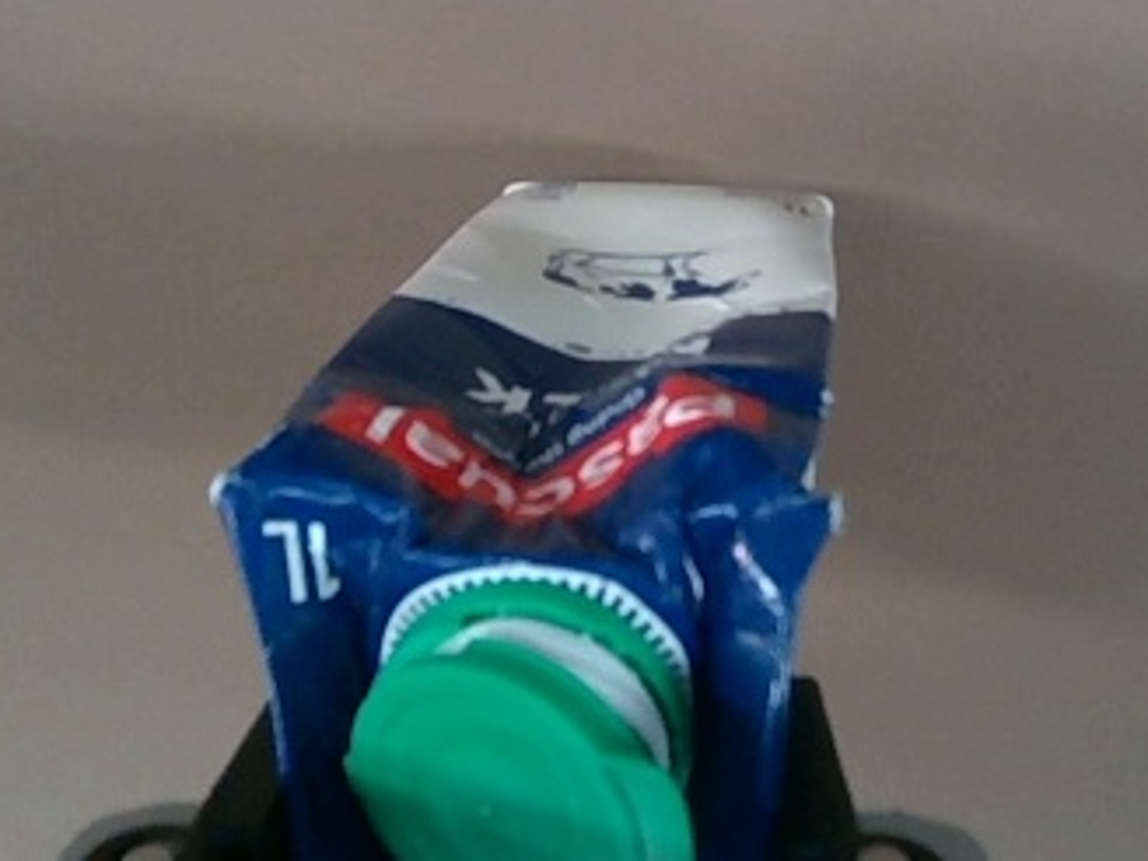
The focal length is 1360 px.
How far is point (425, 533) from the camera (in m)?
0.135
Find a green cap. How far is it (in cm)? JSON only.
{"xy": [519, 733], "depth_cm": 12.3}
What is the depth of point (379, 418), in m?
0.154
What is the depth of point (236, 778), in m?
0.132
